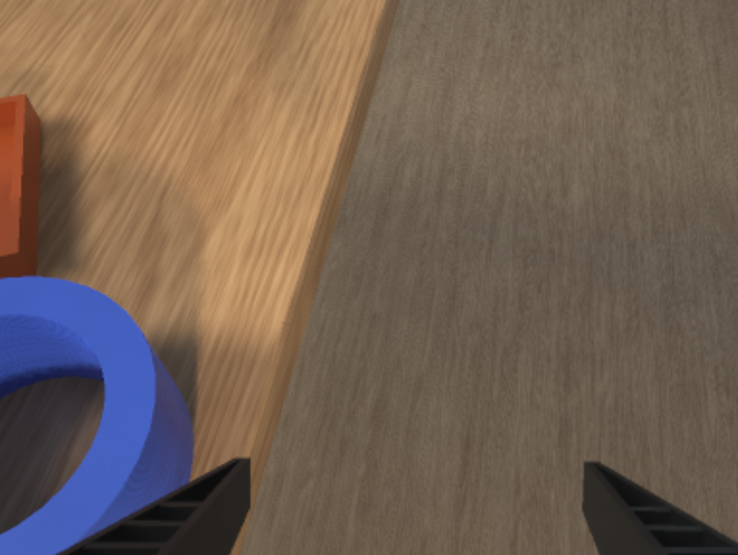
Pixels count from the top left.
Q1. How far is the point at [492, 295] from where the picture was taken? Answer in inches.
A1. approx. 49.9 inches

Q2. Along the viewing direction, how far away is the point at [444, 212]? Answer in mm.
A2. approx. 1382 millimetres

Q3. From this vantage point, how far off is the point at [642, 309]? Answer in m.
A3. approx. 1.234 metres

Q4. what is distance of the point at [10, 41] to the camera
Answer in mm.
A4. approx. 405 millimetres

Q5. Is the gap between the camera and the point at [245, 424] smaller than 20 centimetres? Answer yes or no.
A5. no

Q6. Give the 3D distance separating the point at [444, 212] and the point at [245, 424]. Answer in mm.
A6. approx. 1146 millimetres

